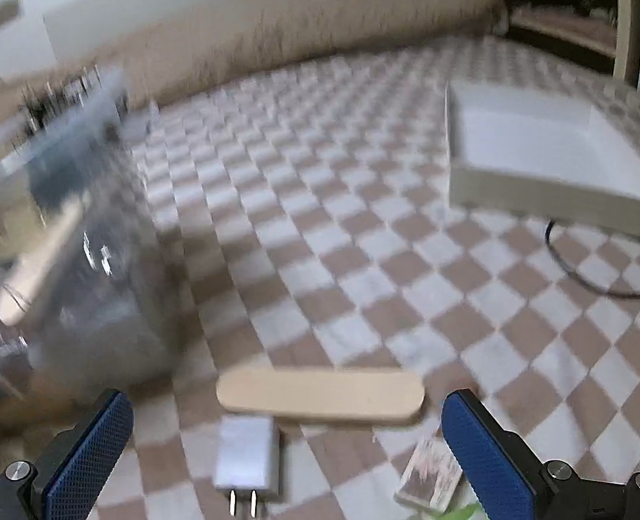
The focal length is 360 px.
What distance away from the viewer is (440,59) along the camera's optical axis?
2.556ft

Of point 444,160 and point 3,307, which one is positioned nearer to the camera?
point 3,307

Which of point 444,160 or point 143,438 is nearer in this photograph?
point 143,438

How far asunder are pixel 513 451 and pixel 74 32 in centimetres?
131.6

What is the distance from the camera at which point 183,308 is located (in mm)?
301

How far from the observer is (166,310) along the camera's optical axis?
0.275 metres

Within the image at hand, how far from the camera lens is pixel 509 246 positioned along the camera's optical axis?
303 millimetres

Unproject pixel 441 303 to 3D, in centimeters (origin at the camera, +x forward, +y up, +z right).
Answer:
(26.7, -3.2, 9.3)

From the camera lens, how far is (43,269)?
16.7 centimetres

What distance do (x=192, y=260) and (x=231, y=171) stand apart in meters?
0.175

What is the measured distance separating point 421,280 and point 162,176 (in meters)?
0.406

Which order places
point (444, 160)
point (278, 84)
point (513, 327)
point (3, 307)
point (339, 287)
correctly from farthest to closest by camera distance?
point (278, 84), point (444, 160), point (339, 287), point (513, 327), point (3, 307)

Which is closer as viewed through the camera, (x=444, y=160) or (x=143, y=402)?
(x=143, y=402)

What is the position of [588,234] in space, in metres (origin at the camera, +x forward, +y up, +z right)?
(0.300, 0.032, 0.277)

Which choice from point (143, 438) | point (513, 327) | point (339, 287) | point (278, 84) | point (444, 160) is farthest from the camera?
point (278, 84)

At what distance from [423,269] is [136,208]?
0.234 m

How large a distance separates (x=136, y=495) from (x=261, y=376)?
0.119 meters

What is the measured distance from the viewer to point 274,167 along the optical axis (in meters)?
0.467

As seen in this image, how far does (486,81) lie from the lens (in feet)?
2.142

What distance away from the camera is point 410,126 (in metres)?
0.511

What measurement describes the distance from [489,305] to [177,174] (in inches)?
17.42

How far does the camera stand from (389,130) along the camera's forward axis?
506 millimetres

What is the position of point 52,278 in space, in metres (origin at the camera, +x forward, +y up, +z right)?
(0.173, -0.008, -0.157)
